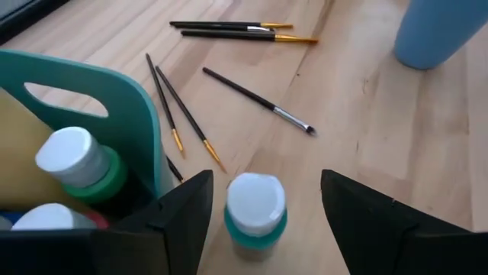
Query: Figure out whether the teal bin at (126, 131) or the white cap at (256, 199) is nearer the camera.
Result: The white cap.
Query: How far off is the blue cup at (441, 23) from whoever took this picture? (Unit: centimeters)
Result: 24 cm.
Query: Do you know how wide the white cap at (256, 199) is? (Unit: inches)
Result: 1 in.
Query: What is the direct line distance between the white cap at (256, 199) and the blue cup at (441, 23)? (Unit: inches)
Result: 11 in.
